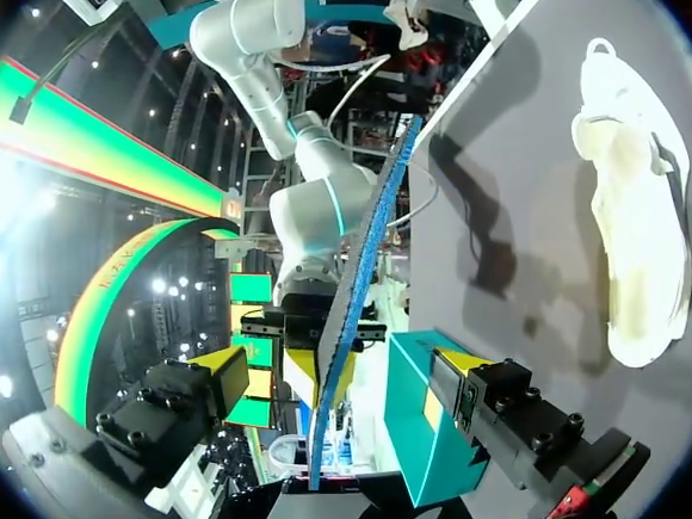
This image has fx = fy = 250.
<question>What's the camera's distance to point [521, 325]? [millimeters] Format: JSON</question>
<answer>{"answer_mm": 325}</answer>
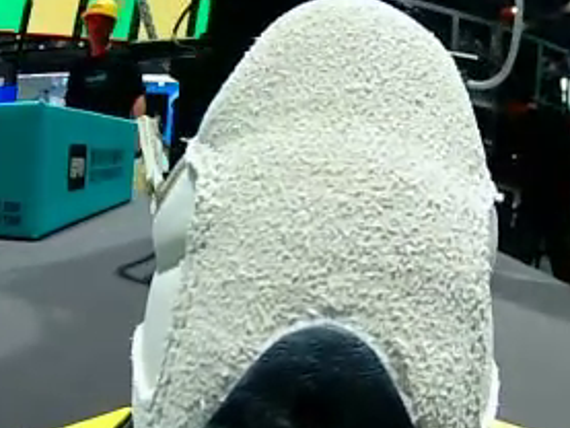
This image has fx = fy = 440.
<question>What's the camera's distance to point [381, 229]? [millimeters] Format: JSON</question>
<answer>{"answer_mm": 67}</answer>
